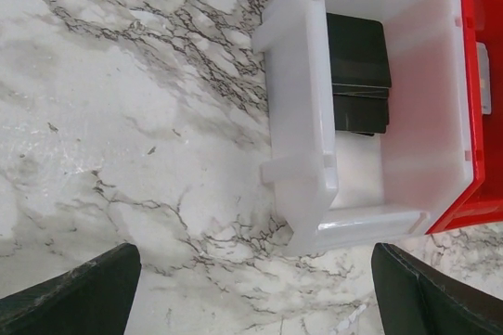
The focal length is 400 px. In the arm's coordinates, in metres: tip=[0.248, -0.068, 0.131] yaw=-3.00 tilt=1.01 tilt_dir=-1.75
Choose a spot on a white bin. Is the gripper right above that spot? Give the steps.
White bin: at (367, 187)
Spot straight below the gripper: (178, 241)
Gap right in the image ≈ 0.149 m
Gap up in the image ≈ 0.039 m
Image right, in the arm's axes = (cos(yaw), sin(yaw)) = (cos(-3.00), sin(-3.00)) = (-0.990, -0.141)
Image up, in the arm's axes = (-sin(yaw), cos(yaw)) = (0.141, -0.990)
Move = gap right * image right + gap up * image up = 0.149 * (-0.990, -0.141) + 0.039 * (0.141, -0.990) = (-0.142, -0.060) m
New position = tip + move = (0.248, -0.068) + (-0.142, -0.060) = (0.106, -0.128) m
Length of the move = sqrt((-0.142)^2 + (-0.060)^2) = 0.154 m
Lined up (within 0.02 m)? 0.154 >= 0.02, so no
